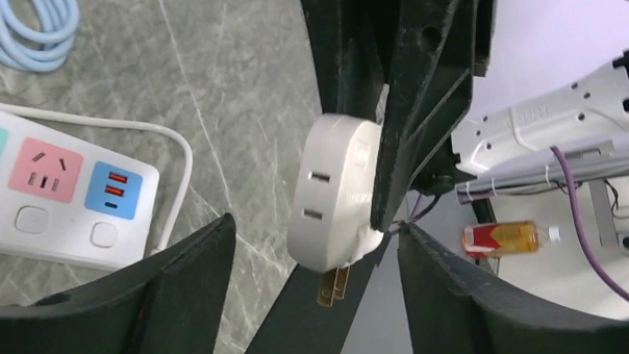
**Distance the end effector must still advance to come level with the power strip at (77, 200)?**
Approximately 72 mm

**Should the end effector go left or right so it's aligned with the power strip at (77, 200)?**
Left

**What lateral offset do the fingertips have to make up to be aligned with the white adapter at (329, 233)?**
5 mm right

